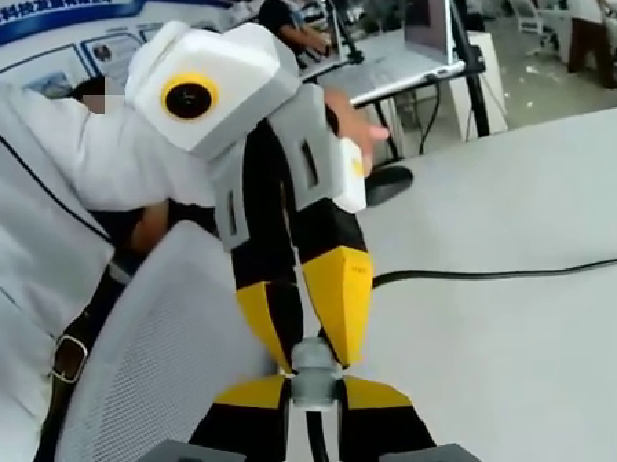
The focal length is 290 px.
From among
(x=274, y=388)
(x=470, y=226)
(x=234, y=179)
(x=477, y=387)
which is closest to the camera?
(x=274, y=388)

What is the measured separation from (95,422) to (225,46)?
0.976ft

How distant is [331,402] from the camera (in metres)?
0.102

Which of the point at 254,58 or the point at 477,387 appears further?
the point at 477,387

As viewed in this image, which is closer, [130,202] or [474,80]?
[130,202]

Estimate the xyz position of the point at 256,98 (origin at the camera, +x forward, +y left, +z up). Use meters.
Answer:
(0.122, 0.023, 0.061)

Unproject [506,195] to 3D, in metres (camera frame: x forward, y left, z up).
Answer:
(0.335, -0.273, 0.050)

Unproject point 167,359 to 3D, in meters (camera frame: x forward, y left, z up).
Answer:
(0.249, 0.142, -0.129)

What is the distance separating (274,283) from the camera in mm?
138

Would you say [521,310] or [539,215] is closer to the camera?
[521,310]

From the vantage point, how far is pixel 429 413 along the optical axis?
7.71 inches

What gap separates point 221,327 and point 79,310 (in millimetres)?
158

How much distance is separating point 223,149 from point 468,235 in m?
0.300

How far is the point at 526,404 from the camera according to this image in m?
0.156

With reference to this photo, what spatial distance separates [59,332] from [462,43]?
752 mm

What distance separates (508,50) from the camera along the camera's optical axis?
2.838 m

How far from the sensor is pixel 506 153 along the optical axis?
1.307 feet

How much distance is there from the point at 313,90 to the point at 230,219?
0.079 m

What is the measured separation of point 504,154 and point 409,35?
0.376m

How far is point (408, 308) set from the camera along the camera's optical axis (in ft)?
0.941

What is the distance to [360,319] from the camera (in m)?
0.116

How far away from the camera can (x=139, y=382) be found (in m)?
0.218

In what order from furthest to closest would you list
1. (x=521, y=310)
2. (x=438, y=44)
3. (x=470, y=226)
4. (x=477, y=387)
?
(x=438, y=44) → (x=470, y=226) → (x=521, y=310) → (x=477, y=387)
